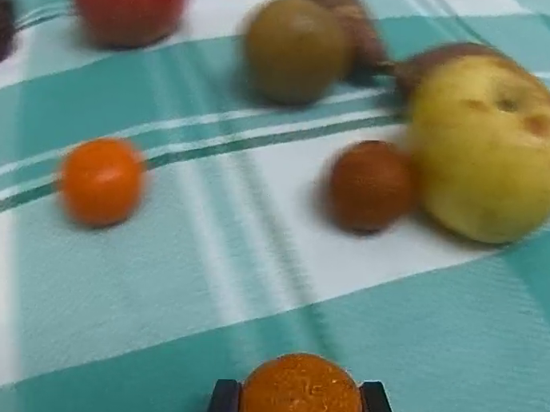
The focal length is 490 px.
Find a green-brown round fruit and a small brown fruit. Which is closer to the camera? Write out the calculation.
Green-brown round fruit: pixel (295, 41), depth ≈ 18.5 cm
Small brown fruit: pixel (371, 178), depth ≈ 15.7 cm
Compare the depths: 15.7 < 18.5
Closer to the camera: small brown fruit
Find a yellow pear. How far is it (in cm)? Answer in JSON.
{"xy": [491, 138], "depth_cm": 14.1}
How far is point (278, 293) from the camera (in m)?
0.155
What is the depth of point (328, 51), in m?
0.191
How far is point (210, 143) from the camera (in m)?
0.195
